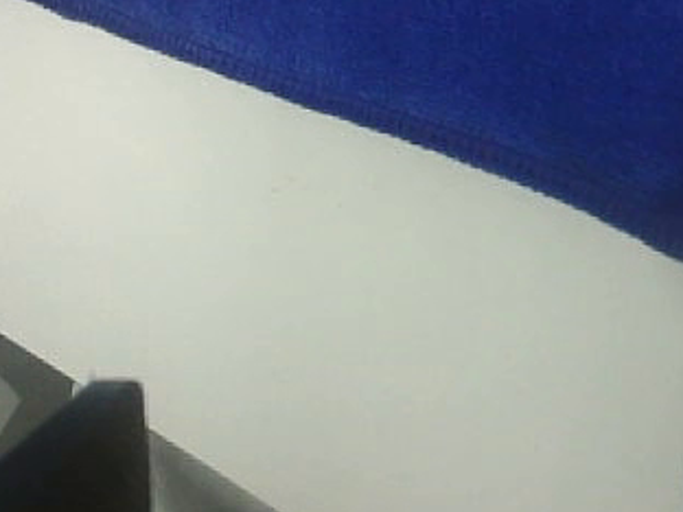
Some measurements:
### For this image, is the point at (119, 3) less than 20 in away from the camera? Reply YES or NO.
YES.

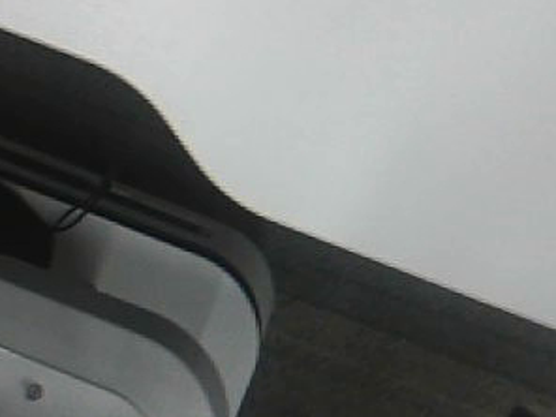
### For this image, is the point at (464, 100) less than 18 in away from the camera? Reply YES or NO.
YES.

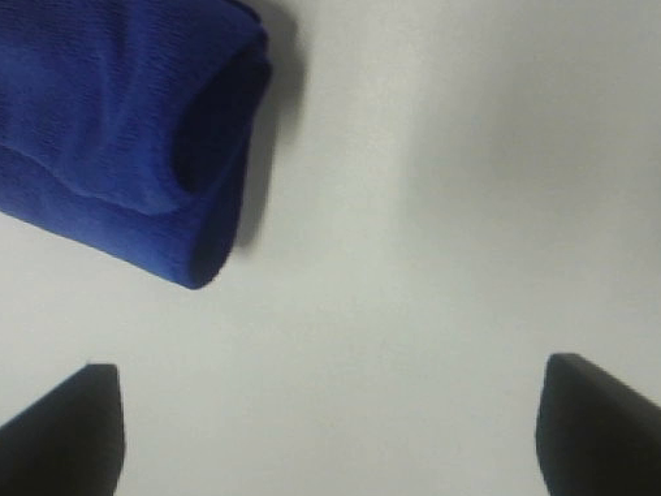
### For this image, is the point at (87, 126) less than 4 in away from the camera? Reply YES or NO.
NO.

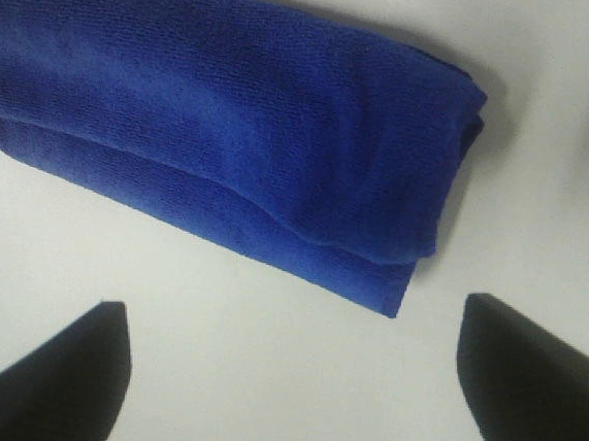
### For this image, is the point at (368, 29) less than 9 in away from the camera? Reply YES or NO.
YES.

